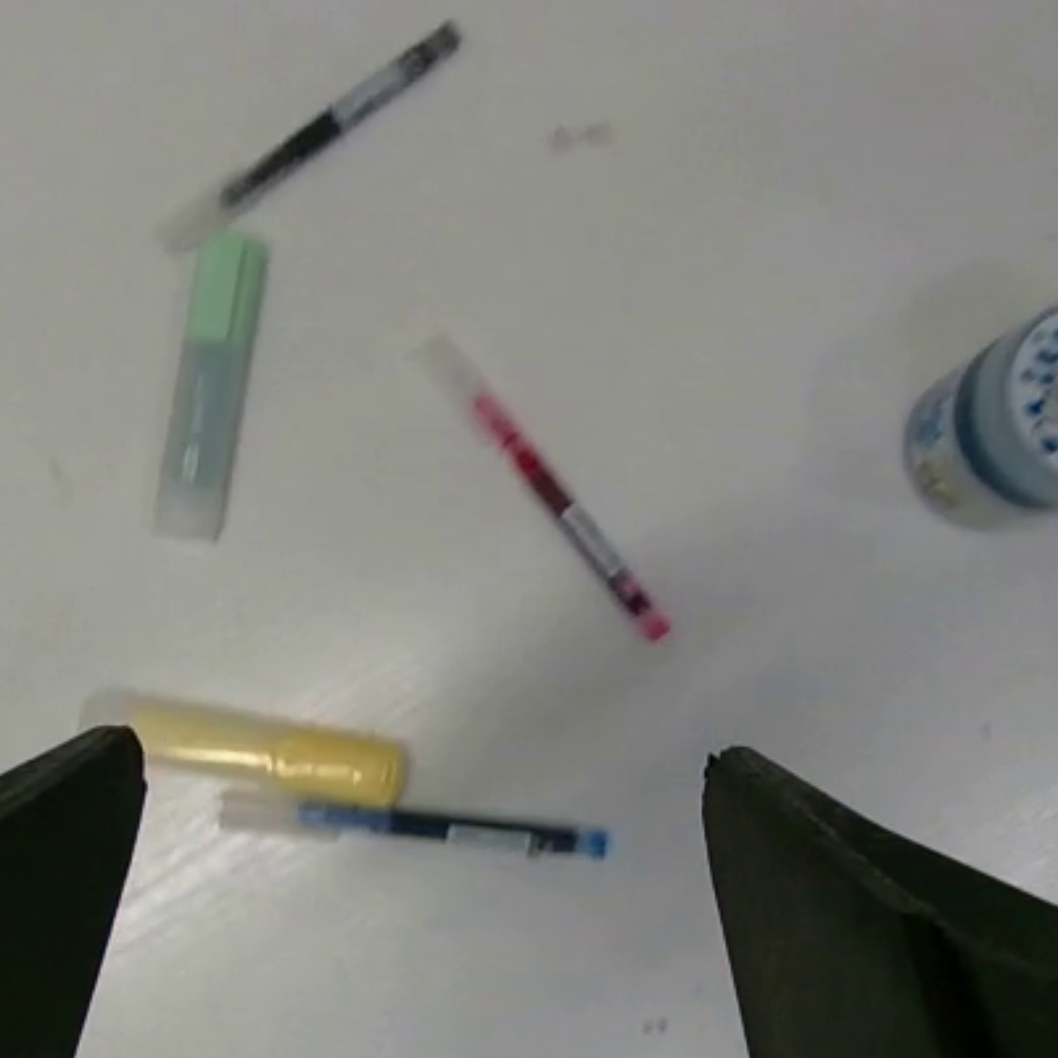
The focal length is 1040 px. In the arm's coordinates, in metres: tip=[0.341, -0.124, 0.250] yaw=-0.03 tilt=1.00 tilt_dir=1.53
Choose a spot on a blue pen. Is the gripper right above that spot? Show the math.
Blue pen: at (420, 829)
Spot straight below the gripper: (440, 765)
Gap right in the picture ≈ -0.007 m
Gap up in the picture ≈ -0.023 m
Picture right, in the arm's axes = (cos(yaw), sin(yaw)) = (cos(-0.03), sin(-0.03)) = (1.000, -0.030)
Picture up, in the arm's axes = (-sin(yaw), cos(yaw)) = (0.030, 1.000)
Move = gap right × picture right + gap up × picture up = -0.007 × (1.000, -0.030) + (-0.023) × (0.030, 1.000) = (-0.008, -0.023) m
Goal = tip + move = (0.341, -0.124) + (-0.008, -0.023) = (0.333, -0.147) m
Length of the move = √((-0.008)² + (-0.023)²) = 0.024 m
Lined up (within 0.02 m)? 0.024 ≥ 0.02, so no
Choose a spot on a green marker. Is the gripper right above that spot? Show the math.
Green marker: at (212, 383)
Spot straight below the gripper: (440, 765)
Gap right in the picture ≈ -0.085 m
Gap up in the picture ≈ 0.140 m
Picture right, in the arm's axes = (cos(yaw), sin(yaw)) = (cos(-0.03), sin(-0.03)) = (1.000, -0.030)
Picture up, in the arm's axes = (-sin(yaw), cos(yaw)) = (0.030, 1.000)
Move = gap right × picture right + gap up × picture up = -0.085 × (1.000, -0.030) + 0.140 × (0.030, 1.000) = (-0.081, 0.143) m
Goal = tip + move = (0.341, -0.124) + (-0.081, 0.143) = (0.260, 0.019) m
Length of the move = √((-0.081)² + 0.143²) = 0.164 m
Lined up (within 0.02 m)? 0.164 ≥ 0.02, so no
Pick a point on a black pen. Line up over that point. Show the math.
Black pen: at (315, 130)
Spot straight below the gripper: (440, 765)
Gap right in the picture ≈ -0.050 m
Gap up in the picture ≈ 0.243 m
Picture right, in the arm's axes = (cos(yaw), sin(yaw)) = (cos(-0.03), sin(-0.03)) = (1.000, -0.030)
Picture up, in the arm's axes = (-sin(yaw), cos(yaw)) = (0.030, 1.000)
Move = gap right × picture right + gap up × picture up = -0.050 × (1.000, -0.030) + 0.243 × (0.030, 1.000) = (-0.043, 0.244) m
Goal = tip + move = (0.341, -0.124) + (-0.043, 0.244) = (0.298, 0.120) m
Length of the move = √((-0.043)² + 0.244²) = 0.248 m
Lined up before moving (within 0.02 m)? 0.248 ≥ 0.02, so no
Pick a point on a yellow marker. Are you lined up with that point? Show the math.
Yellow marker: at (249, 745)
Spot straight below the gripper: (440, 765)
Gap right in the picture ≈ -0.068 m
Gap up in the picture ≈ 0.007 m
Picture right, in the arm's axes = (cos(yaw), sin(yaw)) = (cos(-0.03), sin(-0.03)) = (1.000, -0.030)
Picture up, in the arm's axes = (-sin(yaw), cos(yaw)) = (0.030, 1.000)
Move = gap right × picture right + gap up × picture up = -0.068 × (1.000, -0.030) + 0.007 × (0.030, 1.000) = (-0.068, 0.009) m
Goal = tip + move = (0.341, -0.124) + (-0.068, 0.009) = (0.273, -0.115) m
Length of the move = √((-0.068)² + 0.009²) = 0.069 m
Lined up (within 0.02 m)? 0.069 ≥ 0.02, so no
